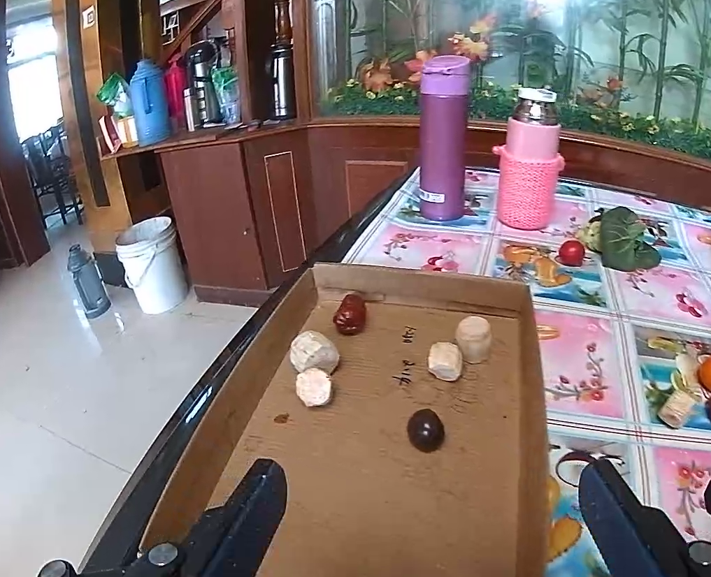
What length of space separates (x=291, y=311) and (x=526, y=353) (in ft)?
0.67

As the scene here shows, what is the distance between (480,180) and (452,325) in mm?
395

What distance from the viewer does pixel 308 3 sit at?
127.5 cm

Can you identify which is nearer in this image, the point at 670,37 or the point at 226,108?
the point at 670,37

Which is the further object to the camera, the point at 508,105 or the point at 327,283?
the point at 508,105

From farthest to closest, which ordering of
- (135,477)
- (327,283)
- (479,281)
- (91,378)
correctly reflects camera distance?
1. (91,378)
2. (327,283)
3. (479,281)
4. (135,477)

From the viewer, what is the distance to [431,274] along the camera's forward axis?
0.38 meters

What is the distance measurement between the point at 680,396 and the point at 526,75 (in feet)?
4.33

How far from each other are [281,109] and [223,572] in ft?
5.62

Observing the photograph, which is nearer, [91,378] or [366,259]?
[366,259]

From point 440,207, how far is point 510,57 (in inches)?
39.71

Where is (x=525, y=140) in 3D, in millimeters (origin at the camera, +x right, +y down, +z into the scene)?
(201, -189, 481)

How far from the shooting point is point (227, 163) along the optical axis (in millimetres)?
1488

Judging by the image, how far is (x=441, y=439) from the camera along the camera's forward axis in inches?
10.13

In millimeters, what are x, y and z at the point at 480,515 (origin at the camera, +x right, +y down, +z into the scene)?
(70, 131, 216)

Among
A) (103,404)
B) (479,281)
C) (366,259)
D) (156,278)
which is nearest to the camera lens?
(479,281)

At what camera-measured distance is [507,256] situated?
482 mm

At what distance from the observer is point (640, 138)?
1135 mm

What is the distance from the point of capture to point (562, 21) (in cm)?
108.2

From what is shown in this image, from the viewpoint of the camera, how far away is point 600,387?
293 mm

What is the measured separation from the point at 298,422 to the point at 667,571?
267 mm

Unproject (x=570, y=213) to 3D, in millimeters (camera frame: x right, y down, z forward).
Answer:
(313, -120, 574)

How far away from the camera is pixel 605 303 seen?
38.4 centimetres
